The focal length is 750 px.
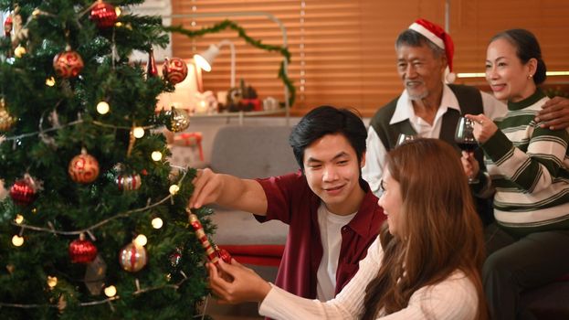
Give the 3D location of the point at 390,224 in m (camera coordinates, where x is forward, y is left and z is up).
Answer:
(1.72, -0.24, -0.15)

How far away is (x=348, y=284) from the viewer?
74.0 inches

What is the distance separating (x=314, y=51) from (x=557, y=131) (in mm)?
2321

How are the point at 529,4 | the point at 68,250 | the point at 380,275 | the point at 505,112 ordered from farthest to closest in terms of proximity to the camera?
1. the point at 529,4
2. the point at 505,112
3. the point at 380,275
4. the point at 68,250

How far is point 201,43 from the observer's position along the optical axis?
4.98m

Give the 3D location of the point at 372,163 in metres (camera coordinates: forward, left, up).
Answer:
(3.35, -0.39, -0.01)

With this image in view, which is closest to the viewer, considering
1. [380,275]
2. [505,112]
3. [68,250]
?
[68,250]

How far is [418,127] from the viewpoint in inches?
129

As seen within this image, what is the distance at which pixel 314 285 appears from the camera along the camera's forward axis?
211cm

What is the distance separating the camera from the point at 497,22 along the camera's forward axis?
14.6 ft

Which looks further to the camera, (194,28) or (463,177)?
(194,28)

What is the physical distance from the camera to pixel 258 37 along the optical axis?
16.0ft

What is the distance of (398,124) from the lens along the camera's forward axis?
3309mm

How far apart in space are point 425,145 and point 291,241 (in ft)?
1.97

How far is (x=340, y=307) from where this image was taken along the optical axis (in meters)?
1.84

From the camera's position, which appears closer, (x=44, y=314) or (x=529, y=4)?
(x=44, y=314)

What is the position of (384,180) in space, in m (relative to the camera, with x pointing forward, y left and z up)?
(1.74, -0.23, -0.05)

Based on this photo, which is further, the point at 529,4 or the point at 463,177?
the point at 529,4

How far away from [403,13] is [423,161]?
3.08 metres

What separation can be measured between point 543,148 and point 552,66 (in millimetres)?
1868

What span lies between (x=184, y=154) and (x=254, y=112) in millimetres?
532

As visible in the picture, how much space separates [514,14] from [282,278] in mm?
2884

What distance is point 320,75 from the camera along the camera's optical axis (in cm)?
482
